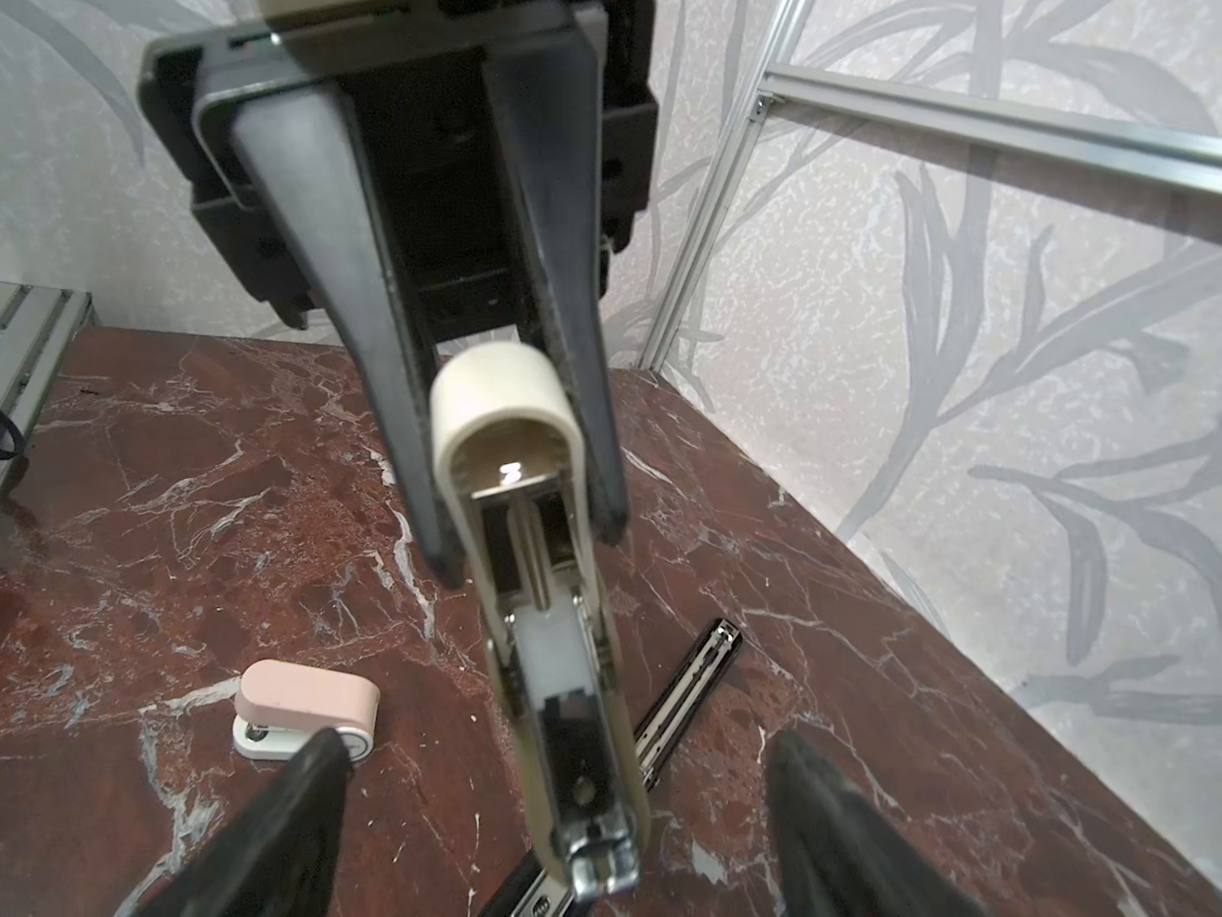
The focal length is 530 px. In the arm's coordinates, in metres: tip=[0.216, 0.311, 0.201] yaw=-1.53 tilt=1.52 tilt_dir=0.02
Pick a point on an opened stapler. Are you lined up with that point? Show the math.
Opened stapler: at (509, 413)
Spot straight below the gripper: (543, 752)
Error right in the image ≈ -0.021 m
Error up in the image ≈ 0.009 m
Image right, in the arm's axes = (cos(yaw), sin(yaw)) = (cos(-1.53), sin(-1.53)) = (0.041, -0.999)
Image up, in the arm's axes = (-sin(yaw), cos(yaw)) = (0.999, 0.041)
Move = error right × image right + error up × image up = -0.021 × (0.041, -0.999) + 0.009 × (0.999, 0.041) = (0.008, 0.021) m
Target = tip + move = (0.216, 0.311) + (0.008, 0.021) = (0.224, 0.332) m
Distance to move = √(0.008² + 0.021²) = 0.022 m
Lined up (within 0.02 m)? 0.022 ≥ 0.02, so no
